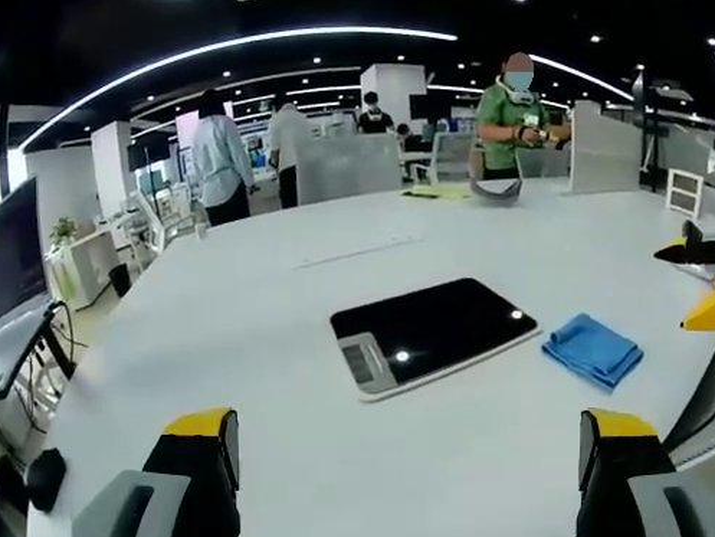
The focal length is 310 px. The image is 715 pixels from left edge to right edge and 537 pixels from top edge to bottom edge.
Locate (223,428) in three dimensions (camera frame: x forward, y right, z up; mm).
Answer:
(88, -48, -54)

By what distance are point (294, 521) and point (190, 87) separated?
6.29m

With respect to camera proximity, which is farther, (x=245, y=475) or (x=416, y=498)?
(x=245, y=475)

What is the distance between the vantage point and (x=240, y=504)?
0.18 meters

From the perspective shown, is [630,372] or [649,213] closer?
[630,372]

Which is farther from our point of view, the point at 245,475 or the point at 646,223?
the point at 646,223

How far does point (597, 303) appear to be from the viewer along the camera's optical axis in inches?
13.51

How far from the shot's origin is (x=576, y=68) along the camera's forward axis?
3721 mm

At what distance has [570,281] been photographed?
41.2 cm

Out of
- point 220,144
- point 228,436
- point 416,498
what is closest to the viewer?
point 228,436

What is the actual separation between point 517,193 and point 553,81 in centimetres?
610.7

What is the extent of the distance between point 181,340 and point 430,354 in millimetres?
367

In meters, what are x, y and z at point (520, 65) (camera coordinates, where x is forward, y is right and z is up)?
(1.249, 0.855, 1.163)

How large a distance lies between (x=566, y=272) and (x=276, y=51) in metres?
5.57

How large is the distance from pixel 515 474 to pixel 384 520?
106mm

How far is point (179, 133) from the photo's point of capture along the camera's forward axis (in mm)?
2424

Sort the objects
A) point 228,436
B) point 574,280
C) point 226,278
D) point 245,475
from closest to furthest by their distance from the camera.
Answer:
point 228,436 < point 245,475 < point 574,280 < point 226,278

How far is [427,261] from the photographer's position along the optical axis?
0.55 meters

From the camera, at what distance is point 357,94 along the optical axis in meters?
5.93

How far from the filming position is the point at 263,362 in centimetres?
34.8

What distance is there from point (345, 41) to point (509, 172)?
4617mm

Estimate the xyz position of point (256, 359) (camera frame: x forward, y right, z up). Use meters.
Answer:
(0.355, -0.128, -0.110)

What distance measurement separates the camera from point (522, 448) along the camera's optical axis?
0.624ft
